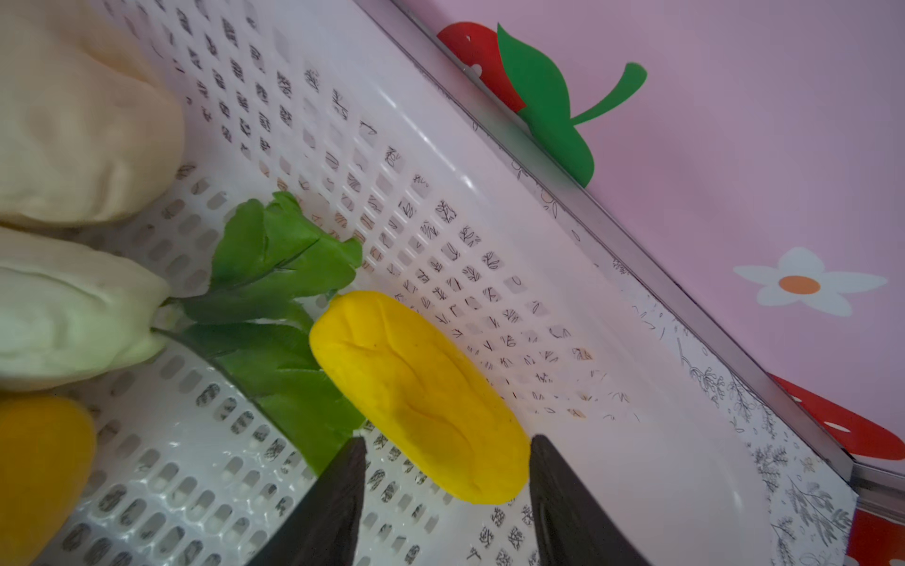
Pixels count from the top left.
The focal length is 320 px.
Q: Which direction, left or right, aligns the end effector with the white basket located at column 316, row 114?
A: Left, I think.
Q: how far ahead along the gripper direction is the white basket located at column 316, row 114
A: 2.1 in from the fingertips.
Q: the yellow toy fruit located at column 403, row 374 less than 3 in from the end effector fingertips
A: Yes.
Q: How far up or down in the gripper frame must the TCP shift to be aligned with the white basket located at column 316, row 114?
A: Shift 3.3 in up to line up.
